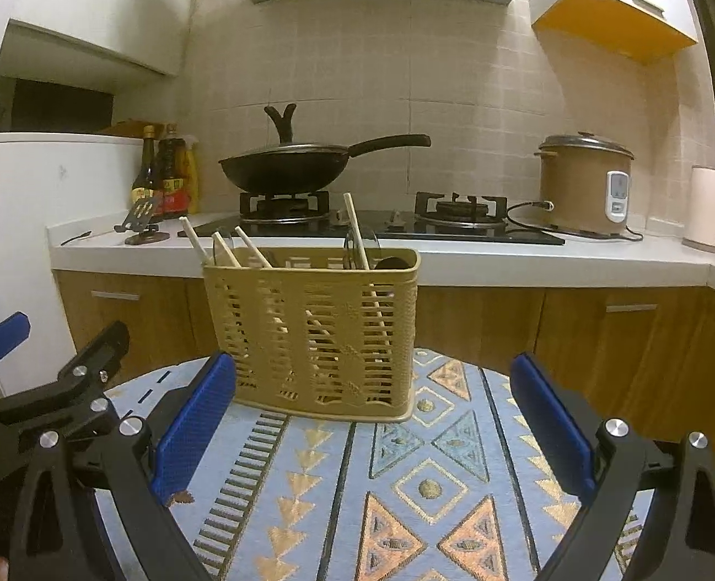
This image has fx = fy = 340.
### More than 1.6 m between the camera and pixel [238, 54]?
No.

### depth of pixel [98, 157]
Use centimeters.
63.8 cm.

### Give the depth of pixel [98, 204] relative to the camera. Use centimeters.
67.4 cm.

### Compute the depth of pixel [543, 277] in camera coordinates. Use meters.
0.459 m.

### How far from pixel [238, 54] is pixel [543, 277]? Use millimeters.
1119 mm.

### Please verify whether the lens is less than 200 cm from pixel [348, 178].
Yes.

